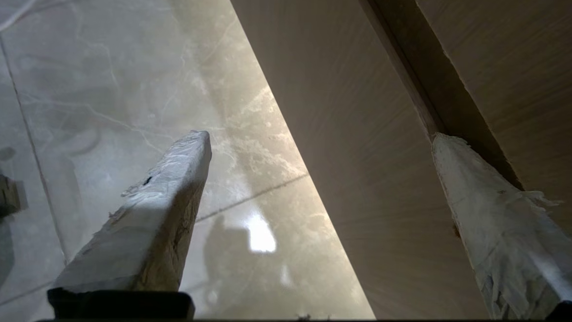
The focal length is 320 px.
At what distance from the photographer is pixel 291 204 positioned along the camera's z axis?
1.844 feet

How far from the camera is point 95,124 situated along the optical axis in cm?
57.8

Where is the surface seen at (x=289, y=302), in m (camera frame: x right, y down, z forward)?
(0.006, 0.234, 0.520)

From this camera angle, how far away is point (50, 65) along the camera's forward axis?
59.9 cm

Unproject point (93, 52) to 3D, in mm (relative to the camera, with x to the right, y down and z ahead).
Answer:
(-368, -207, 613)

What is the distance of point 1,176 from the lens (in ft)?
1.647

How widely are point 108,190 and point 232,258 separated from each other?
243mm

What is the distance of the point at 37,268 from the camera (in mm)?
513

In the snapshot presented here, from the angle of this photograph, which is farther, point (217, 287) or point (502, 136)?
point (217, 287)

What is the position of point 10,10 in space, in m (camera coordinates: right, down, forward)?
(-0.526, -0.288, 0.620)

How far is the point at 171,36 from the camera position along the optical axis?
0.634m

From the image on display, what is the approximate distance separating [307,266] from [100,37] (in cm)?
58.3

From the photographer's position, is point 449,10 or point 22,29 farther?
point 22,29

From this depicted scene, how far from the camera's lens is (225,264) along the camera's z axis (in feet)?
1.737

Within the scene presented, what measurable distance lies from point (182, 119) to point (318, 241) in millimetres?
333

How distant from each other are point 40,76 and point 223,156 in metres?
0.369

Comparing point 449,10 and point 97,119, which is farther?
point 97,119

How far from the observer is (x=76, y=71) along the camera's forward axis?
1.972 ft

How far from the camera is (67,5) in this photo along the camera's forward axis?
24.96 inches

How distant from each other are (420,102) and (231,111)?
19.43 inches

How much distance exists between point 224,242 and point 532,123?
0.499 m
